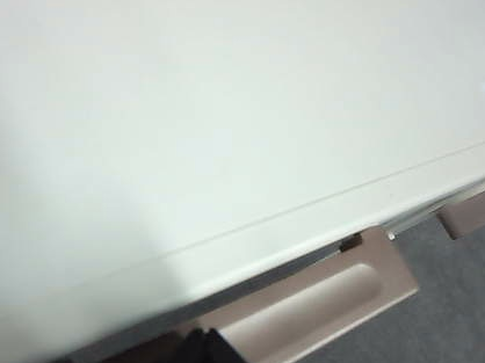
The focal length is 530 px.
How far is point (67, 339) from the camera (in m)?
0.123
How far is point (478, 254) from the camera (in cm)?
51.0
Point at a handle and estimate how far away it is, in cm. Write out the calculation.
Position in the image: (310, 310)
Opposite edges: (292, 275), (327, 343)
Size in the image = √((327 − 292)² + (343 − 275)²) = 76 px
True size ≈ 2.4 cm
Depth = focal length × true size / size in the image = 530 × 2.4 / 76 = 16.7 cm
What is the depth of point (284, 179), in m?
0.165
